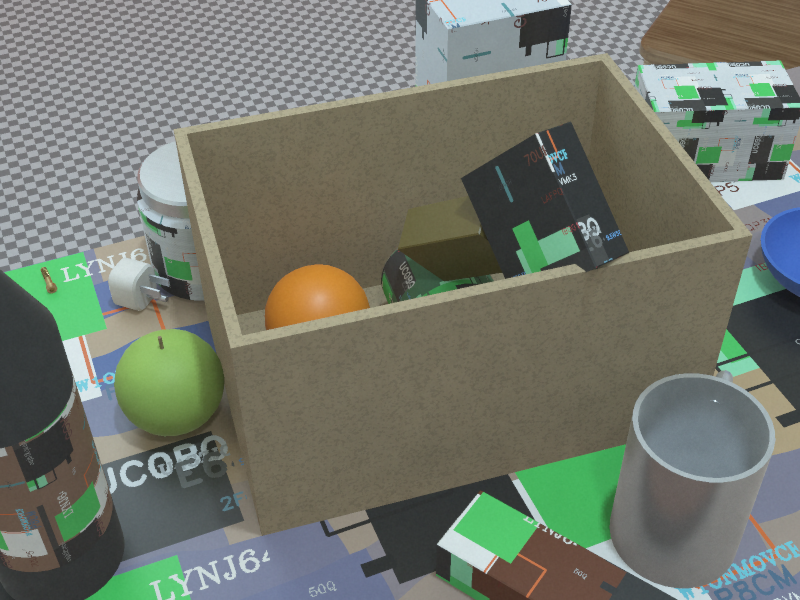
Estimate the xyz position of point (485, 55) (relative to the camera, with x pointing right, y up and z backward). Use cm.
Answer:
(6.2, 17.8, -82.0)

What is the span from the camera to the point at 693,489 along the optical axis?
602 millimetres

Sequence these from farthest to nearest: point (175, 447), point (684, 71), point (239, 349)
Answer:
point (684, 71), point (175, 447), point (239, 349)

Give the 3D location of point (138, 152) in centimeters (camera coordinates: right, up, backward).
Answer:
(-58.8, 33.2, -252.7)

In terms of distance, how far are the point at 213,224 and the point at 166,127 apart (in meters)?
1.91

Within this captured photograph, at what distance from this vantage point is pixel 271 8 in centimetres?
297.4

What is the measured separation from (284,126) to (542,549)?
0.31m

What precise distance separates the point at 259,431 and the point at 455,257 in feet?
0.56

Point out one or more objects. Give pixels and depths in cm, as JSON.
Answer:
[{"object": "box", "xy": [544, 206], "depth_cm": 62.6}]

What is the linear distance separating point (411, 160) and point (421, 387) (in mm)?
200

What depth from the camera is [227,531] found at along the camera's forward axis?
0.70 metres

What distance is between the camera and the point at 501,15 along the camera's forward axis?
2.641 ft

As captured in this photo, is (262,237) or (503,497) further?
(262,237)

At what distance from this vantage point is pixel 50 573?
25.11 inches

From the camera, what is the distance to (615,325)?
0.66m

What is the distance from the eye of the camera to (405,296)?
2.501 feet

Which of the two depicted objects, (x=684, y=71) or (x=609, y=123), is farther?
(x=684, y=71)

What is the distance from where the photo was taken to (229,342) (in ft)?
1.91
